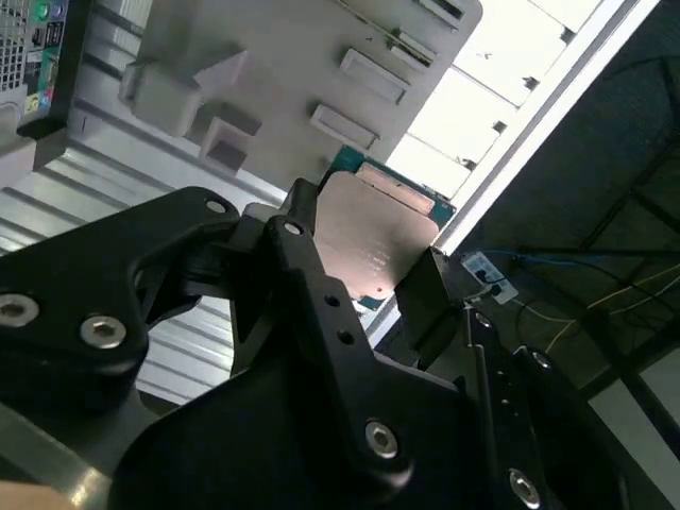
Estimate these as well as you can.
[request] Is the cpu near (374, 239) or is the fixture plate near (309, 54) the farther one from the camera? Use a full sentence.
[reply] For the cpu near (374, 239) versus the fixture plate near (309, 54), the deeper object is the fixture plate.
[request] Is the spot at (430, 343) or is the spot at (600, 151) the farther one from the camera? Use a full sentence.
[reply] For the spot at (430, 343) versus the spot at (600, 151), the deeper object is the spot at (600, 151).
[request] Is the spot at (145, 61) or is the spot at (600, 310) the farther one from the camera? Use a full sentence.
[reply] For the spot at (145, 61) versus the spot at (600, 310), the deeper object is the spot at (600, 310).
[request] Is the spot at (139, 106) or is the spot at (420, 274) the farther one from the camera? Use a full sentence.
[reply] For the spot at (139, 106) versus the spot at (420, 274), the deeper object is the spot at (139, 106).
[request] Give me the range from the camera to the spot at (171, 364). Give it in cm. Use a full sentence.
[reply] The z-distance from the camera to the spot at (171, 364) is 52.0 cm.
